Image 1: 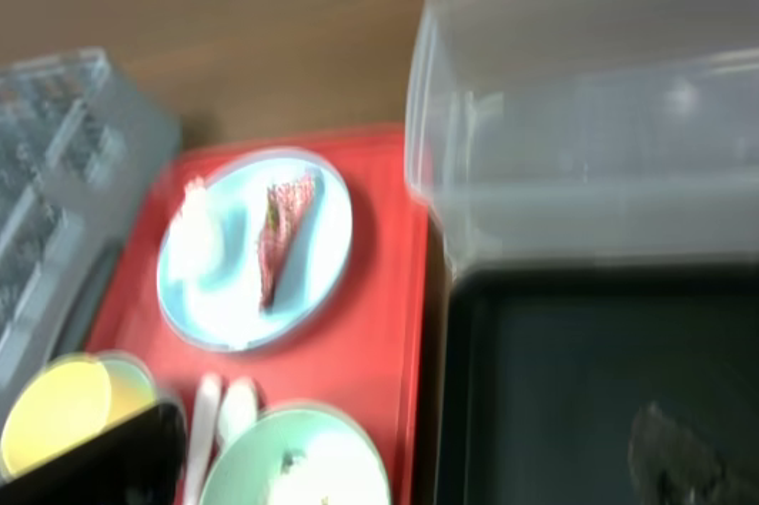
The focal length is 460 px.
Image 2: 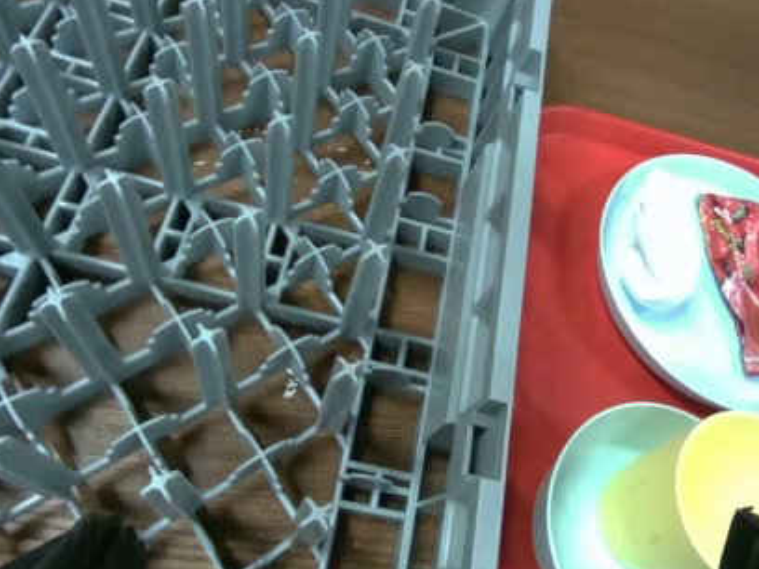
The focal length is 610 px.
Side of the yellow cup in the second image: right.
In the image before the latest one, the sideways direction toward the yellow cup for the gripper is left.
